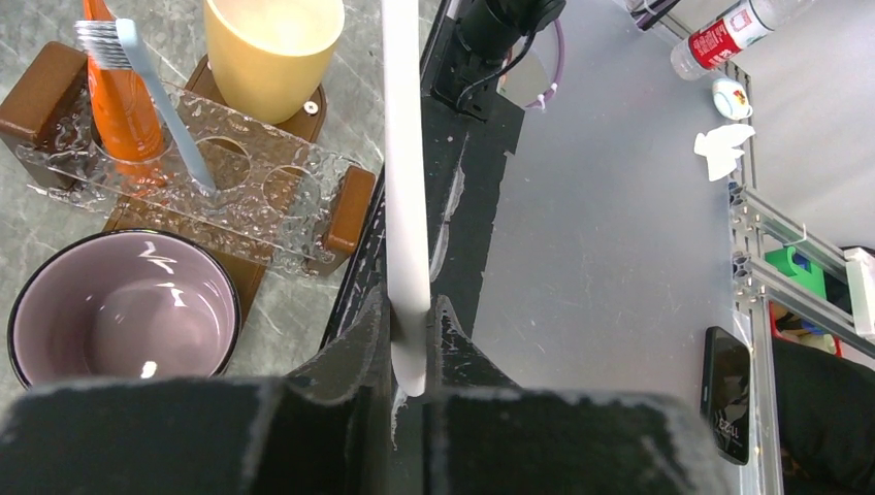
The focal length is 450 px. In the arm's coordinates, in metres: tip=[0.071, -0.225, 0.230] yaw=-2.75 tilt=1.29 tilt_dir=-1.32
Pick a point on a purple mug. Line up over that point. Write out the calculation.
Purple mug: at (119, 309)
Where the gripper would land: (299, 365)
Gap right in the picture ≈ -0.115 m
Gap up in the picture ≈ 0.021 m
Picture right, in the arm's axes = (cos(yaw), sin(yaw)) = (cos(-2.75), sin(-2.75)) = (-0.924, -0.382)
Picture up, in the arm's axes = (-sin(yaw), cos(yaw)) = (0.382, -0.924)
Move = gap right × picture right + gap up × picture up = -0.115 × (-0.924, -0.382) + 0.021 × (0.382, -0.924) = (0.114, 0.025) m
New position = tip + move = (0.071, -0.225) + (0.114, 0.025) = (0.185, -0.200) m
Distance to move = √(0.114² + 0.025²) = 0.117 m
Lined up to begin with (within 0.02 m)? 0.117 ≥ 0.02, so no
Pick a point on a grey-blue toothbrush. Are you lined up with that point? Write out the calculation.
Grey-blue toothbrush: at (155, 93)
Where the gripper would land: (299, 365)
Gap right in the picture ≈ -0.099 m
Gap up in the picture ≈ 0.085 m
Picture right, in the arm's axes = (cos(yaw), sin(yaw)) = (cos(-2.75), sin(-2.75)) = (-0.924, -0.382)
Picture up, in the arm's axes = (-sin(yaw), cos(yaw)) = (0.382, -0.924)
Move = gap right × picture right + gap up × picture up = -0.099 × (-0.924, -0.382) + 0.085 × (0.382, -0.924) = (0.124, -0.041) m
New position = tip + move = (0.071, -0.225) + (0.124, -0.041) = (0.195, -0.266) m
Distance to move = √(0.124² + (-0.041)²) = 0.131 m
Lined up (within 0.02 m)? 0.131 ≥ 0.02, so no
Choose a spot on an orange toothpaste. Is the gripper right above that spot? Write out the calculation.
Orange toothpaste: at (119, 93)
Where the gripper would land: (299, 365)
Gap right in the picture ≈ -0.117 m
Gap up in the picture ≈ 0.095 m
Picture right, in the arm's axes = (cos(yaw), sin(yaw)) = (cos(-2.75), sin(-2.75)) = (-0.924, -0.382)
Picture up, in the arm's axes = (-sin(yaw), cos(yaw)) = (0.382, -0.924)
Move = gap right × picture right + gap up × picture up = -0.117 × (-0.924, -0.382) + 0.095 × (0.382, -0.924) = (0.144, -0.043) m
New position = tip + move = (0.071, -0.225) + (0.144, -0.043) = (0.215, -0.268) m
Distance to move = √(0.144² + (-0.043)²) = 0.150 m
Lined up (within 0.02 m)? 0.150 ≥ 0.02, so no
